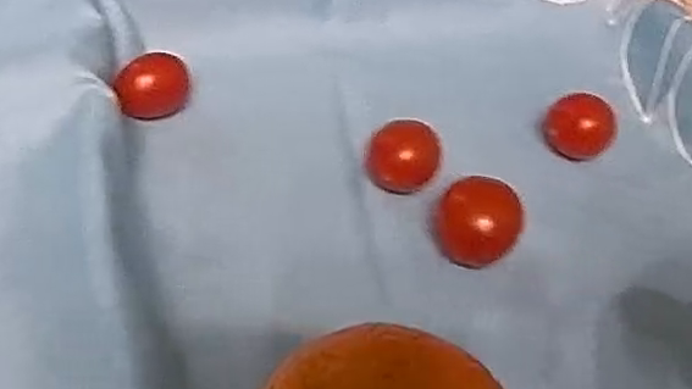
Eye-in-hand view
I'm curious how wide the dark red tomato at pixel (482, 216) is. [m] 0.029
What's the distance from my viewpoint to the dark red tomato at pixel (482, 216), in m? 0.252
